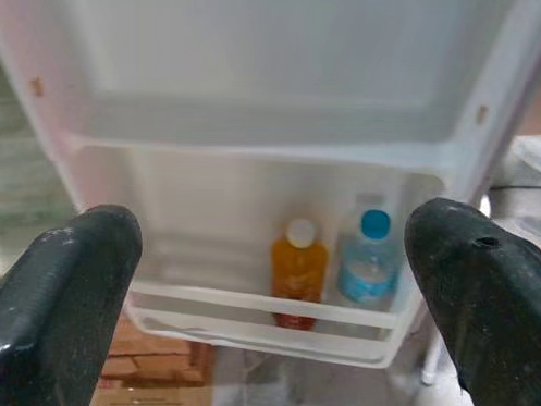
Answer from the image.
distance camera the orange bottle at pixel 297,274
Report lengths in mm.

512 millimeters or so.

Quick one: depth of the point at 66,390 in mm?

It's about 64 millimeters away.

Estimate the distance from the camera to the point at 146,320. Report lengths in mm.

I'd say 583 millimeters.

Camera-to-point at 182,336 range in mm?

Its depth is about 592 millimeters.

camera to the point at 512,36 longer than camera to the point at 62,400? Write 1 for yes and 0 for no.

1

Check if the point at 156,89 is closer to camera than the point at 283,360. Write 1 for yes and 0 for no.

1

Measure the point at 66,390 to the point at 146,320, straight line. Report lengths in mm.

Around 552 millimeters.

